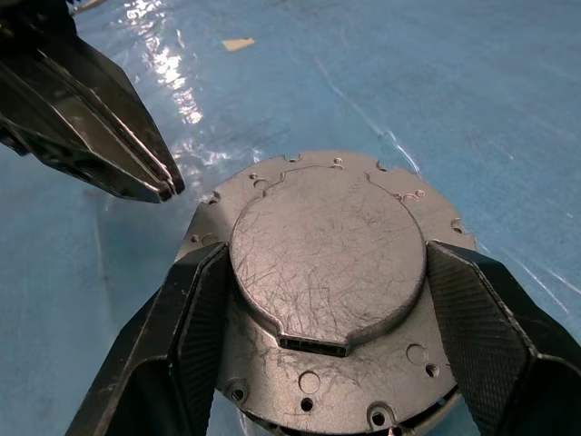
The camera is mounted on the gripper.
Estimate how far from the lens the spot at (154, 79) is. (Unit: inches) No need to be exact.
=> I'd say 13 inches.
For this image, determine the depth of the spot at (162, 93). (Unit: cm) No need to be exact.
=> 30 centimetres from the camera.
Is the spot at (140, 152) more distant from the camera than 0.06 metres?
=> Yes
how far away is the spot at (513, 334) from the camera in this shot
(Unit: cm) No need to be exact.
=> I'd say 6 centimetres.
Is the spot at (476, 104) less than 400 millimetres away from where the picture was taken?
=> Yes
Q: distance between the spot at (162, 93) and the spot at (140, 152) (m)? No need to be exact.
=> Around 0.24 metres, point to point.
